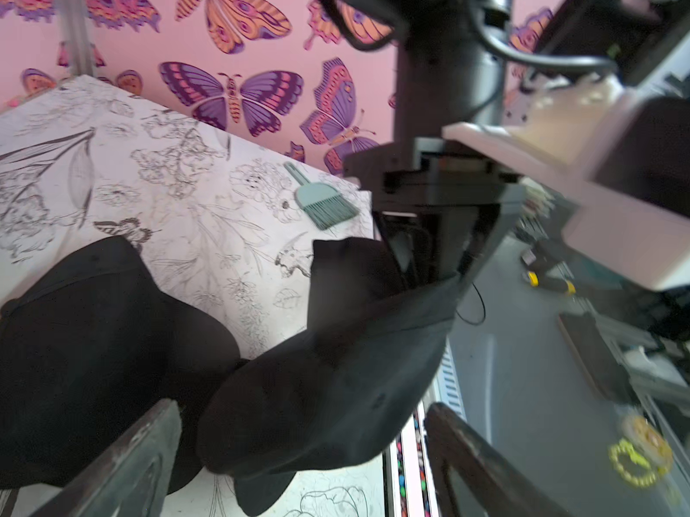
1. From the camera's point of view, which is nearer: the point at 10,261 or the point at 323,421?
point at 323,421
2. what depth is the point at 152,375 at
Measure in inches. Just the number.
10.2
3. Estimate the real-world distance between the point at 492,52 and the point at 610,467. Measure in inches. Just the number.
24.9
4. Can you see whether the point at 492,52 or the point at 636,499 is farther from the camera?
point at 636,499
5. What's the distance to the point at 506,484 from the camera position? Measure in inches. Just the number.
2.9
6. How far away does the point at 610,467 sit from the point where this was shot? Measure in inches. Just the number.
20.4
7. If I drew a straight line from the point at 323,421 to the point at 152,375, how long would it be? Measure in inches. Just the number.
8.6
